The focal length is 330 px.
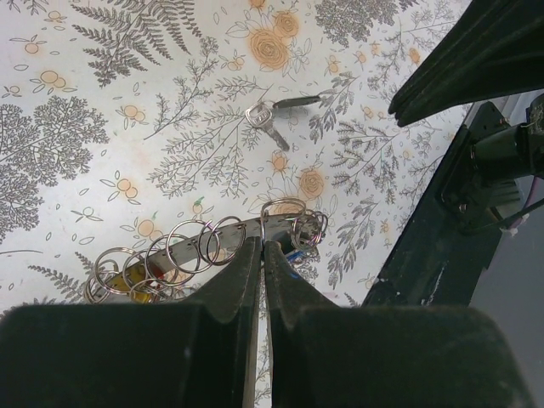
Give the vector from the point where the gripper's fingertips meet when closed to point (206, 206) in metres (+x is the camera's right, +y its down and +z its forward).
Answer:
(-0.047, -0.019, 0.127)

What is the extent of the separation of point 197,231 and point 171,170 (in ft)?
0.177

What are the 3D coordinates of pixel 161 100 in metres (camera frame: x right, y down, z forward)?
(-0.087, -0.088, 0.276)

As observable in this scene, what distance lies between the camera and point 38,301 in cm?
21.7

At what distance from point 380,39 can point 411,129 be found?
0.385ft

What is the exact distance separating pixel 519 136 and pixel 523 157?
0.025 metres

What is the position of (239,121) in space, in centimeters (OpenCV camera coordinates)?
(-2.4, -7.7, 30.3)

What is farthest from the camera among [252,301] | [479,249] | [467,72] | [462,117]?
[462,117]

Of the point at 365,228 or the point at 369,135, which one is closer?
the point at 365,228

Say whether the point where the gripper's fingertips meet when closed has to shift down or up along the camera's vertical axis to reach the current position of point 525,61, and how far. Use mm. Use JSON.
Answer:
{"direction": "up", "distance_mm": 80}

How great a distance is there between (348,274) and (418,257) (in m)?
0.100

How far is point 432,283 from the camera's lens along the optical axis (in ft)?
1.198

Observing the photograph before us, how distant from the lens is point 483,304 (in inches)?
15.51

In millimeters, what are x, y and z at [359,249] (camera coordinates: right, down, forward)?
(94, 42, 333)

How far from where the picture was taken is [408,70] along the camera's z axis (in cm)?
41.5

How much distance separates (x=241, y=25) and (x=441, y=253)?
32.7cm

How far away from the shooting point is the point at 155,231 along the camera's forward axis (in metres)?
0.256

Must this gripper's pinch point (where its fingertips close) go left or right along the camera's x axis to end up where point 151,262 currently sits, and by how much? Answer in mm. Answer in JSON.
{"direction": "left", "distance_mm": 84}

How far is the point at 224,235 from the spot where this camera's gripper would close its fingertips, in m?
0.138

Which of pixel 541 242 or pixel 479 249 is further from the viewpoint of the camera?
pixel 541 242

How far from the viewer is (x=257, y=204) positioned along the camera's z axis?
11.62 inches

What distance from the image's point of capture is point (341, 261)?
12.64 inches

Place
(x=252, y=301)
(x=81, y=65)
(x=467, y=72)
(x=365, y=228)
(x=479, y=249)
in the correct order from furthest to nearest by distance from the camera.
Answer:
(x=479, y=249), (x=365, y=228), (x=81, y=65), (x=467, y=72), (x=252, y=301)

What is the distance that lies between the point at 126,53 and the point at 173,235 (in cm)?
15.5

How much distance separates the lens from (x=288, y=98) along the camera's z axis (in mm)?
331

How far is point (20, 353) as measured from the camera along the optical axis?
31 millimetres
